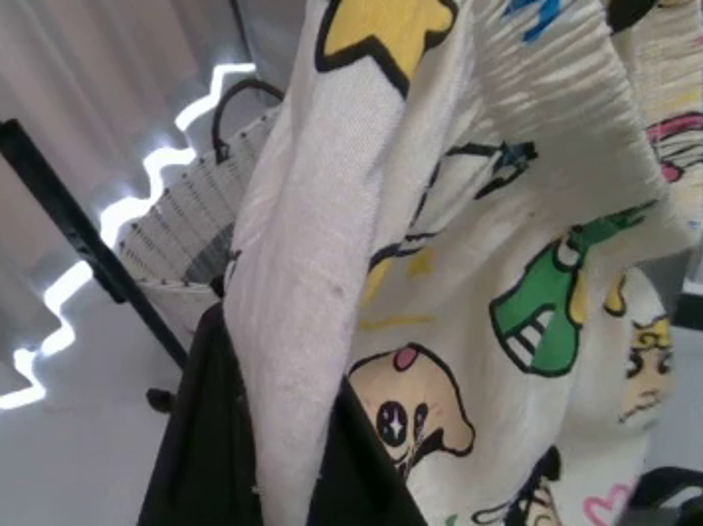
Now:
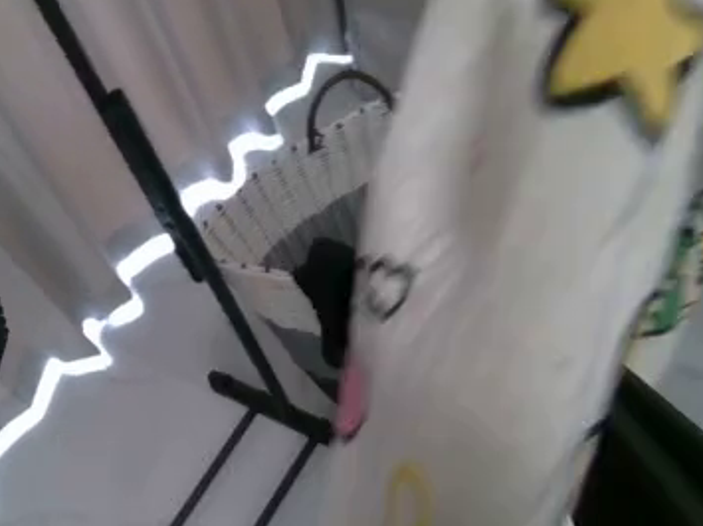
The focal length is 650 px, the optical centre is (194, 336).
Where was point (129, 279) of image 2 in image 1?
[58, 307]
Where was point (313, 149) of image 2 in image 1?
[221, 159]
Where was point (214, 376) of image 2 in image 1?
[153, 394]
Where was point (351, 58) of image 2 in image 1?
[254, 65]
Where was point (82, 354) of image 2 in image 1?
[14, 388]
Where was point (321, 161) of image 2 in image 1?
[230, 170]
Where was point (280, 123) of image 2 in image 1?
[190, 136]
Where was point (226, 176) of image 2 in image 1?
[144, 194]
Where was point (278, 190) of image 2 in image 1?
[191, 203]
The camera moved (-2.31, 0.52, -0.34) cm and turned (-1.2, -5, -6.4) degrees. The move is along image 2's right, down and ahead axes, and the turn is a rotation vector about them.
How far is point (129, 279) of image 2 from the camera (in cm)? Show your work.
Match in image 1: (58, 307)
Lens distortion: small
Corrected for the turn = (58, 307) rotated by (1.2, 5, 6.4) degrees = (121, 282)
Shift in x = 121 − 129 = -8 px, too small to triangulate
Estimated depth ≈ 148.5 cm
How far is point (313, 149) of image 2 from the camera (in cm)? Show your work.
Match in image 1: (221, 159)
Lens distortion: small
Corrected for the turn = (221, 159) rotated by (1.2, 5, 6.4) degrees = (299, 150)
Shift in x = 299 − 313 = -14 px
Pixels from centre = 299 − 194 = 105 px
Depth = (focal length × move right − pixels from centre × move ahead) / shift = (650 × (-2.31) − 105 × (-0.34)) / (-14) = (-1501.5 − (-35.7)) / (-14) = -1465.8 / (-14) = 104.7 cm
